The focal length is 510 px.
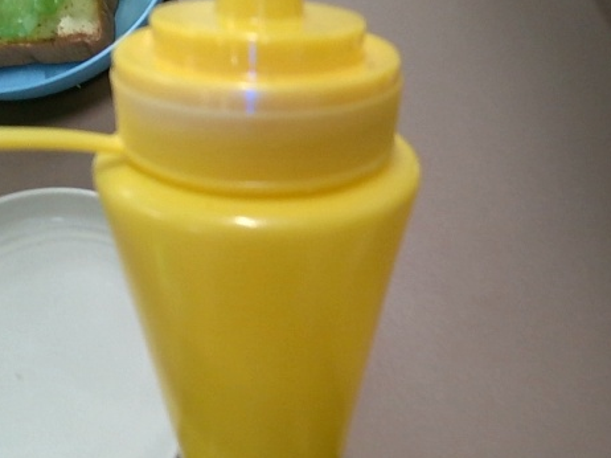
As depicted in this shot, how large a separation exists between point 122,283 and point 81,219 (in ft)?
0.152

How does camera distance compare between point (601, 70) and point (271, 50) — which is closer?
point (271, 50)

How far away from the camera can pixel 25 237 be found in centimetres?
29.4

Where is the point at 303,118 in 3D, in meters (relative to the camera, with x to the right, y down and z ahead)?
(0.000, -0.014, 0.065)

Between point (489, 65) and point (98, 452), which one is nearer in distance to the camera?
point (98, 452)

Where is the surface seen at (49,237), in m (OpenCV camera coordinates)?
(-0.146, 0.005, 0.293)

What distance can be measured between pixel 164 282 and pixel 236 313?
0.011m

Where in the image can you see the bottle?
[262, 287]

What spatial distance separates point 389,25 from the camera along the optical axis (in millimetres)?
359

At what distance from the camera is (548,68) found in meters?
0.329

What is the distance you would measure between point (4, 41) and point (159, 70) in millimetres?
366

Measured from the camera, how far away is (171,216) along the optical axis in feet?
0.217

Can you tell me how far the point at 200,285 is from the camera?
6.9 cm

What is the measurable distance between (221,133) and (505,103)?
0.295m

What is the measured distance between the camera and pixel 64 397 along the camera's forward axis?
0.835ft

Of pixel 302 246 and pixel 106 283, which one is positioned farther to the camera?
pixel 106 283

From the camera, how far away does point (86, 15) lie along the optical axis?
1.188 feet

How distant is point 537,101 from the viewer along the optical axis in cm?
31.7
